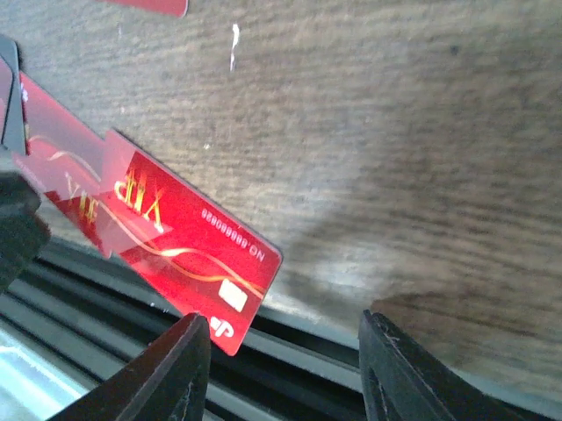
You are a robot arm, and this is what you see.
Is the dark grey VIP card at [14, 129] beyond where the jaws end up after a 0.19 m advance along their pointing direction? Return JSON.
=> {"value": false}
Is the red credit card at [209, 265] beyond where the jaws end up after a 0.01 m advance along their pointing direction? Return JSON.
=> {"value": true}
Relative to my fingertips, how far to the side is the dark grey VIP card at [14, 129] (m)? Return JSON. Count right as positive.
=> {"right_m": -0.14}
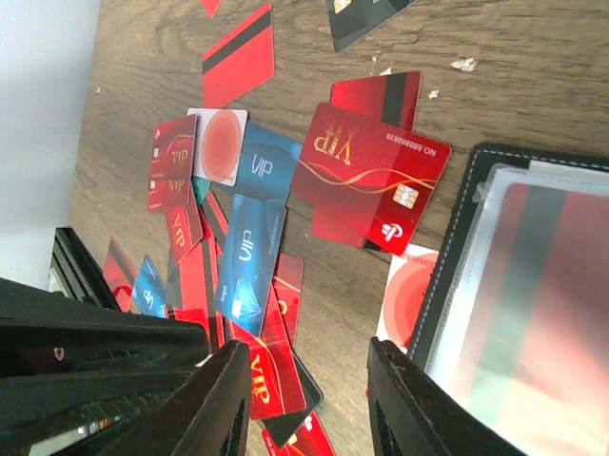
Is the red credit card at [309, 441] beyond where the jaws end up after a 0.1 m advance along their pointing direction? Return JSON.
=> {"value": false}
Is the red VIP card at [368, 170] beyond where the jaws end up after a 0.059 m advance along their pointing direction? Return JSON.
=> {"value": true}
Relative to my fingertips, how far to the side is the red VIP card at [368, 170] (m)? Return JSON. Count right as positive.
=> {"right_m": 0.03}
